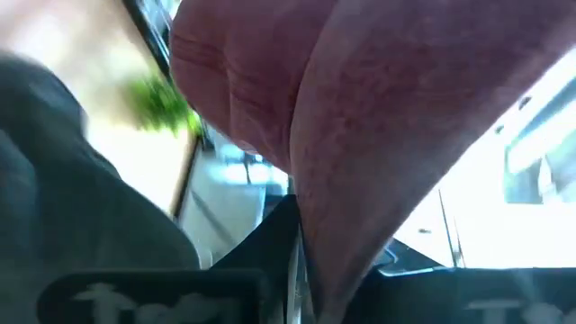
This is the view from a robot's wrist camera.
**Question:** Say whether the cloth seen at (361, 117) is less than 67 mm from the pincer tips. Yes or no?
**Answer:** Yes

